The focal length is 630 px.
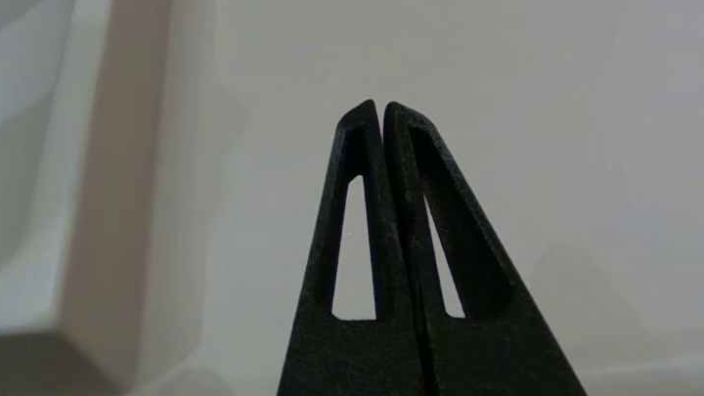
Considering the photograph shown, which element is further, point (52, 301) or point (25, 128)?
point (25, 128)

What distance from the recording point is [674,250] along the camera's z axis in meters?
0.24

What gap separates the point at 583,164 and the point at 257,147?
13.7cm

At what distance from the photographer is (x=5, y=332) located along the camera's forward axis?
0.564 ft

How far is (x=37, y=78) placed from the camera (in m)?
0.32

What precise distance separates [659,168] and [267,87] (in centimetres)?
17.3

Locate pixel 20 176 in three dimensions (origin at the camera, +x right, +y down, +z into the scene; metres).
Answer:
(-0.155, -0.010, 0.289)

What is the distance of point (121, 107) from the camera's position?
23.8 cm

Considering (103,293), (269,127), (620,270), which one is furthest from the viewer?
(269,127)

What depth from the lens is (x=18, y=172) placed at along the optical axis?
29.2 cm

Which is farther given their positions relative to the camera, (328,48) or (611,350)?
(328,48)

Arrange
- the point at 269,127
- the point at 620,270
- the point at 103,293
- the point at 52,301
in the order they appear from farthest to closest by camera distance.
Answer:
the point at 269,127 > the point at 620,270 > the point at 103,293 > the point at 52,301

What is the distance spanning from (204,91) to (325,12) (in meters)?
0.07

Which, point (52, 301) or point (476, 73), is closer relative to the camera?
point (52, 301)

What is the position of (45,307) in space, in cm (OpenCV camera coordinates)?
(-8.4, 3.0, 17.4)

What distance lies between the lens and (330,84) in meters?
0.29

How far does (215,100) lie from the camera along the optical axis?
28.6 cm

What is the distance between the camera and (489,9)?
12.11 inches

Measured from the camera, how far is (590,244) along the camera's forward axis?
24.4 centimetres

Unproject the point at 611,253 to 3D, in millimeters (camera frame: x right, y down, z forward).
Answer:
(98, 21, 241)

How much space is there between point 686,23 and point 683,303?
145mm

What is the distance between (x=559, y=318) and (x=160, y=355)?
0.466ft

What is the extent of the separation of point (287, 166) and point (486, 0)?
0.14m
